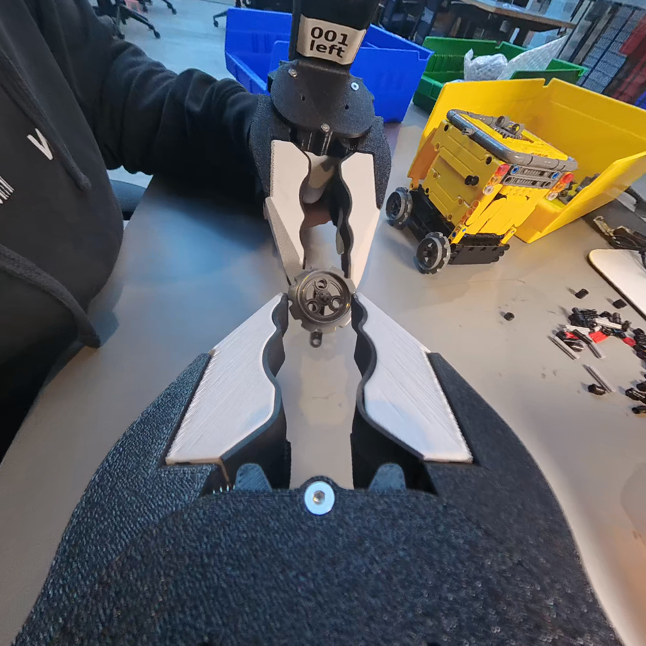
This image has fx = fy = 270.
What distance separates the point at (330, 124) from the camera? 181 mm
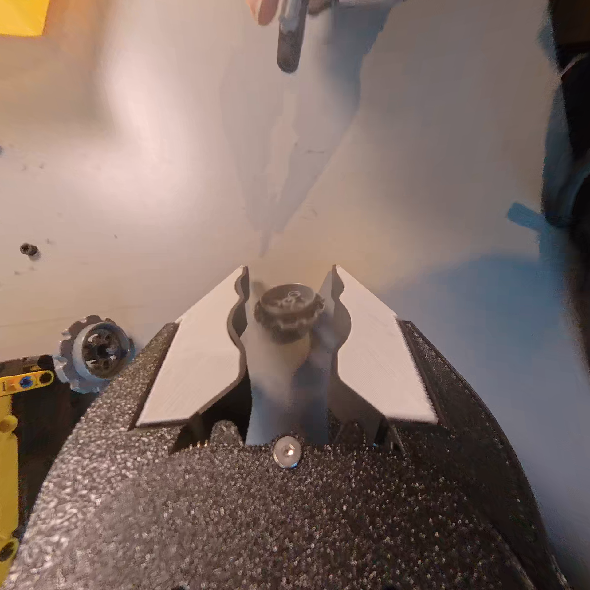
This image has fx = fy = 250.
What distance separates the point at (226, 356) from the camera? 79 mm
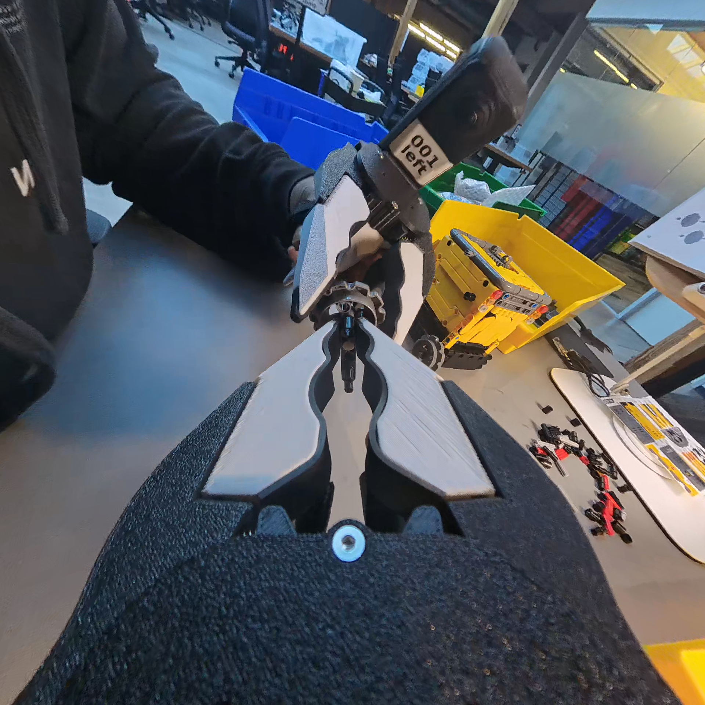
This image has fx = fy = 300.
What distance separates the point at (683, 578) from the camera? 252 mm
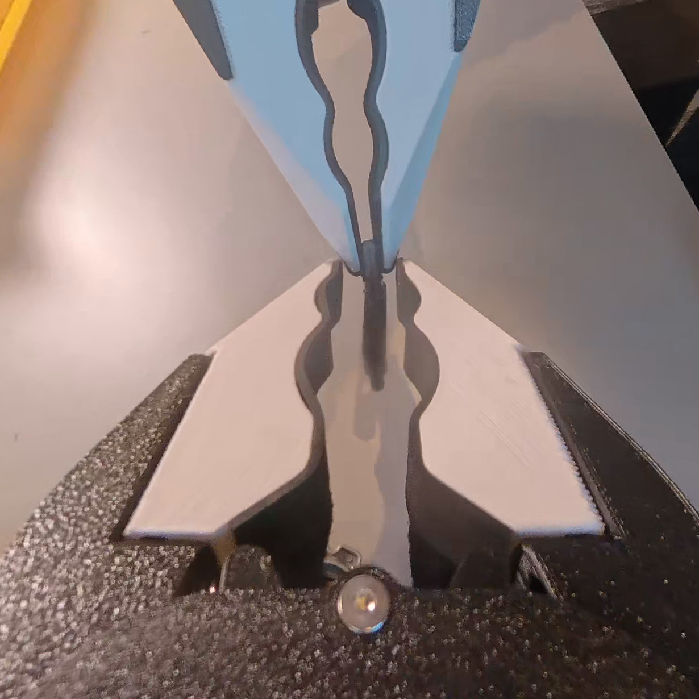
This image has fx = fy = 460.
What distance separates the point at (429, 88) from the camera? 117 mm
